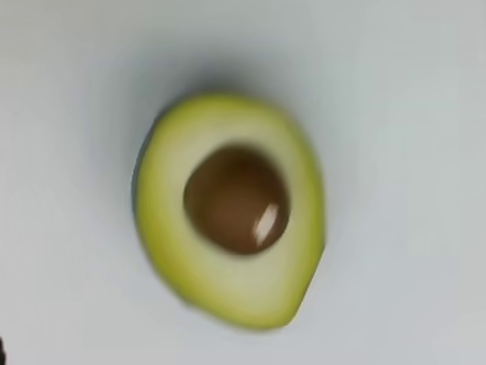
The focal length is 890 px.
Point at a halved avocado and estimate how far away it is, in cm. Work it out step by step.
Location: (230, 207)
Endpoints: (229, 94), (229, 323)
Apparent size = 323 - 94 = 229 px
Physical size: about 7.8 cm
Distance = focal length * physical size / apparent size = 890 * 7.8 / 229 = 30.3 cm
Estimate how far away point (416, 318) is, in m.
0.339
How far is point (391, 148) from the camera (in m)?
0.324
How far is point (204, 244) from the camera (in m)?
0.290
